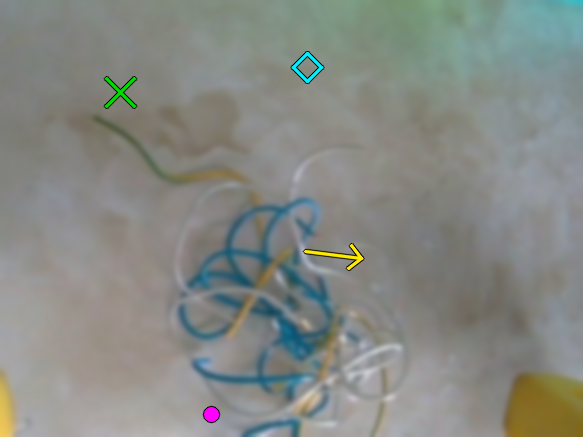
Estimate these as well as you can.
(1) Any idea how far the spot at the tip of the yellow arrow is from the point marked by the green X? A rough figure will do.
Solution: roughly 146 mm
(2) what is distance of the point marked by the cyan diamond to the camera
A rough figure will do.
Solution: 258 mm, roughly.
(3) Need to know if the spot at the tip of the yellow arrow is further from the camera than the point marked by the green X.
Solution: Yes.
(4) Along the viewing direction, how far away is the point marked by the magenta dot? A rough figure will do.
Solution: Its depth is about 214 mm.
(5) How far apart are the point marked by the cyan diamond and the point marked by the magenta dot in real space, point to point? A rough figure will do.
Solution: It comes to 163 mm.
